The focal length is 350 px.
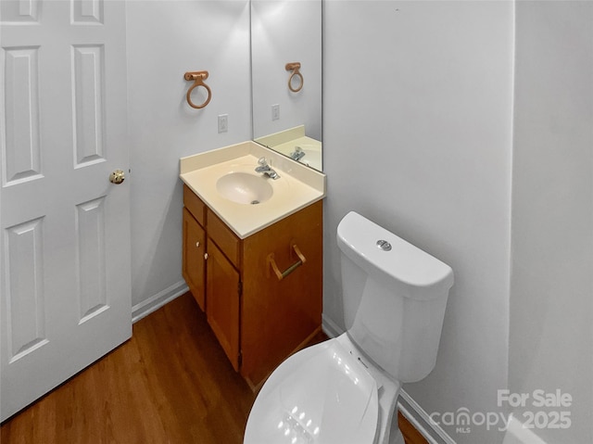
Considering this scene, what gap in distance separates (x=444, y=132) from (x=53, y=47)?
1395mm

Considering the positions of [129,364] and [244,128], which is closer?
[129,364]

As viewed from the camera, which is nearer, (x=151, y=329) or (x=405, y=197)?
(x=405, y=197)

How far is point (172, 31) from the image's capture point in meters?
1.68

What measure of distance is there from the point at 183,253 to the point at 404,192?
53.2 inches

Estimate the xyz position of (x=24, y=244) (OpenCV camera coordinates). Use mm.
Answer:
(-1048, 86, 1343)

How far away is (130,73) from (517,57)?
1.53 m

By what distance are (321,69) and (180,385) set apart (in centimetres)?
155

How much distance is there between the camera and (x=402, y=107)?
120cm

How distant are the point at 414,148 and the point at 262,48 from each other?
117 cm

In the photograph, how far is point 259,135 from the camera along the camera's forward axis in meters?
2.09

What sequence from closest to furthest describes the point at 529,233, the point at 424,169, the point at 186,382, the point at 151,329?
1. the point at 529,233
2. the point at 424,169
3. the point at 186,382
4. the point at 151,329

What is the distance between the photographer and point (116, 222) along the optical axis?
1631mm

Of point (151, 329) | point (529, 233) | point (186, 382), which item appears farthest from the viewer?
point (151, 329)

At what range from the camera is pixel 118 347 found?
1.80m

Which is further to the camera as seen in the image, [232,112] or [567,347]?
[232,112]

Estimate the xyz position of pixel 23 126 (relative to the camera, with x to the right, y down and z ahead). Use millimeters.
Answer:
(-981, -343, 1253)

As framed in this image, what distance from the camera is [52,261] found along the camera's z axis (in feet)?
4.72

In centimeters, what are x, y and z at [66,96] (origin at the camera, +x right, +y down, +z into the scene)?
(-89, -48, 134)

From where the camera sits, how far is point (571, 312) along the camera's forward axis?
919mm

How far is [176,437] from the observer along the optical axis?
4.57ft

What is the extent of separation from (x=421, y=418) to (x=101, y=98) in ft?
6.08

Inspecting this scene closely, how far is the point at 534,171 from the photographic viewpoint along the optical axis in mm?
902
